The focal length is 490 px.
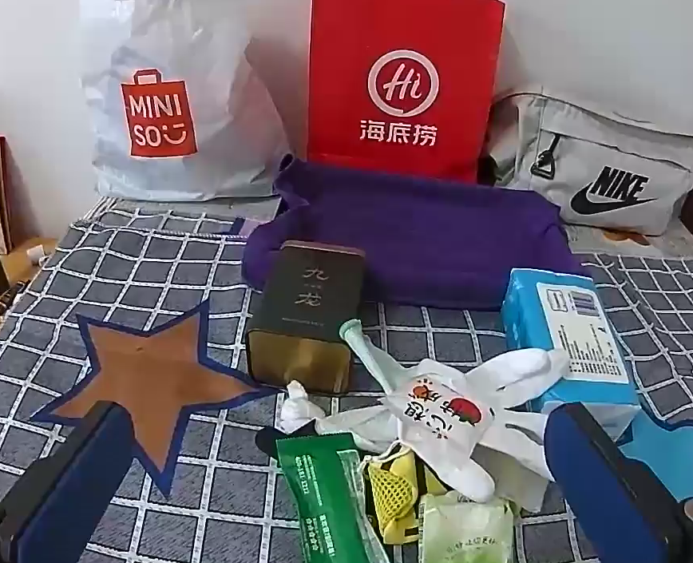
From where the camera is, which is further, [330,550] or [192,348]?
[192,348]

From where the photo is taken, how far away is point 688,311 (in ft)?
1.66

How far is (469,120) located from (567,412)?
53.6cm

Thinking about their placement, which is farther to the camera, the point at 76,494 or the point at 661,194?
the point at 661,194

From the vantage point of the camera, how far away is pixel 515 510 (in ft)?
0.97

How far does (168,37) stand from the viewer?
1.423 feet

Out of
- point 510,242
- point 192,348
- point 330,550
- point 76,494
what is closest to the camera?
point 76,494

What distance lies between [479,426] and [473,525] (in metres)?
0.06

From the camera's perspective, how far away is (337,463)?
31.5 cm

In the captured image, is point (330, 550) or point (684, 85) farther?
point (684, 85)

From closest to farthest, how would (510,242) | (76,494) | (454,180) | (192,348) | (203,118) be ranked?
(76,494), (192,348), (203,118), (510,242), (454,180)

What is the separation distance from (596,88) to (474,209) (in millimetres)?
312

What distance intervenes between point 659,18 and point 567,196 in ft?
1.17

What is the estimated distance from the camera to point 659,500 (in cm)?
7.0

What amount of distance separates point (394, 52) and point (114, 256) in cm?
39.1

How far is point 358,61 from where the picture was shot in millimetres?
536

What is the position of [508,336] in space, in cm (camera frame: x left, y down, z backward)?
(-15.1, 5.2, -44.0)

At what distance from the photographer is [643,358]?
1.418ft

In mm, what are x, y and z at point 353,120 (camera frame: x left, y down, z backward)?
(-9, -198, -583)

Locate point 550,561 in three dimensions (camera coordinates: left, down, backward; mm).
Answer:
(-139, 192, -276)

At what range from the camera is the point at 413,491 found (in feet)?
0.94

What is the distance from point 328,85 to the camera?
0.56 metres

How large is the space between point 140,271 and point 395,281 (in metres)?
0.26
